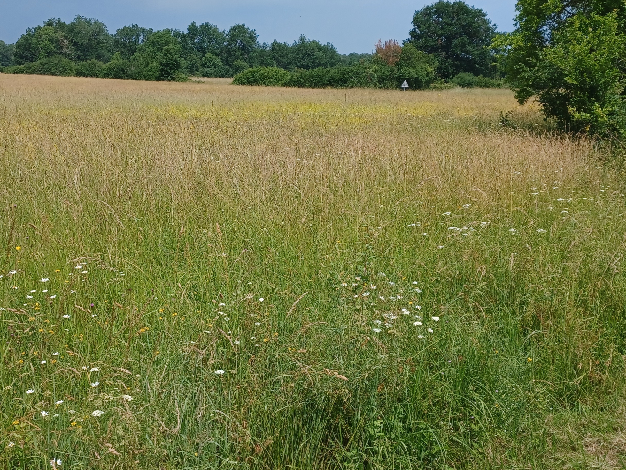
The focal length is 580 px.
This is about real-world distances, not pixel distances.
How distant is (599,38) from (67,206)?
9190 millimetres

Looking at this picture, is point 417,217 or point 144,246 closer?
point 144,246

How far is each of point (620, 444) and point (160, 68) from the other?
6901 cm

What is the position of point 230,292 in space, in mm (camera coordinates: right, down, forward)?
(-619, 419, 4325)

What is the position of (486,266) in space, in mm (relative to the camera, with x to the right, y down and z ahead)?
(1413, 244, 4902)

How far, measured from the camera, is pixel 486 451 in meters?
3.30

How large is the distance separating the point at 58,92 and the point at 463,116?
1850 cm

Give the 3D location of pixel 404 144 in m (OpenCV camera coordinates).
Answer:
(1.50, -1.51, 9.67)

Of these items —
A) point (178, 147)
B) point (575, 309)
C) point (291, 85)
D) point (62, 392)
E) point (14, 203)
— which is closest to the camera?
point (62, 392)

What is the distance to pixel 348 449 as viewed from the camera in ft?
10.5

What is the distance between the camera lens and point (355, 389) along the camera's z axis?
11.0 feet

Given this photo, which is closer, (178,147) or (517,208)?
(517,208)

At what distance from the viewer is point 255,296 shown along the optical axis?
4.16m

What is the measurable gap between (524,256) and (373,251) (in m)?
1.31

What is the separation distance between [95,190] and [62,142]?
299 cm

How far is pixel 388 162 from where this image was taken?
7.97m

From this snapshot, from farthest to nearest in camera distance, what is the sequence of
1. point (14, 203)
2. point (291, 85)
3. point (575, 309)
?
1. point (291, 85)
2. point (14, 203)
3. point (575, 309)

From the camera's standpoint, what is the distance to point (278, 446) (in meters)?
3.09

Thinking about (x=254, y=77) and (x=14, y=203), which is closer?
(x=14, y=203)

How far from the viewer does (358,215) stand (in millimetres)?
6016

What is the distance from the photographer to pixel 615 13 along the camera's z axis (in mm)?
10181

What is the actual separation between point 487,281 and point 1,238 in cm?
422

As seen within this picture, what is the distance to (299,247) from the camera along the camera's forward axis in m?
5.27
